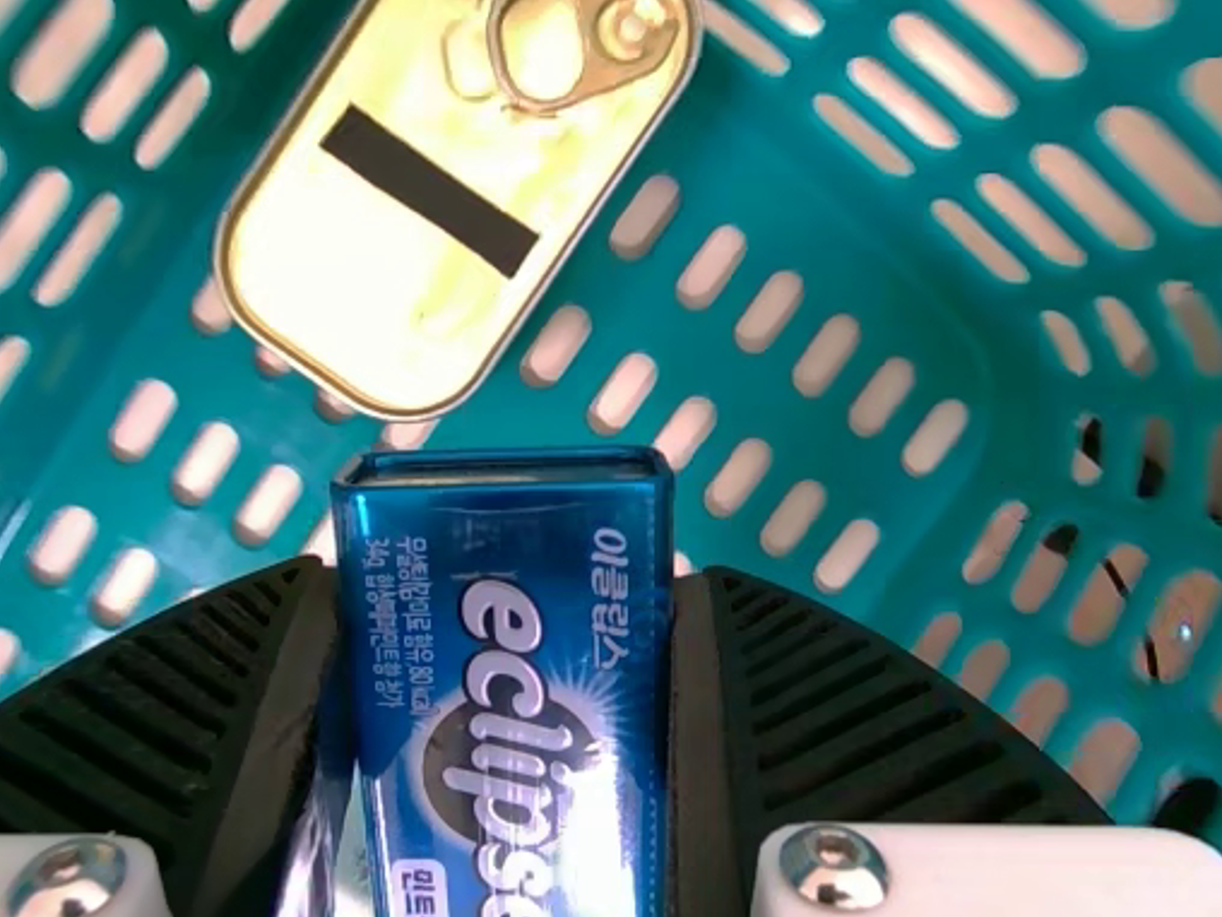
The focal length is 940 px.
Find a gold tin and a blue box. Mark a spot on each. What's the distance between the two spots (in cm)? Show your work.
Gold tin: at (460, 169), depth ~ 17.3 cm
Blue box: at (506, 788), depth ~ 11.5 cm
Offset in the image plane ~ 9.8 cm
Depth offset = 17.3 - 11.5 = 5.8 cm
Total distance = sqrt(offset in the image plane**2 + depth offset**2) = sqrt(9.8**2 + 5.8**2) = 11.4 cm
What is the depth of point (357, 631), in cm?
11.2
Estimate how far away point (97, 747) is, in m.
0.09
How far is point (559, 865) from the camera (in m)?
0.12
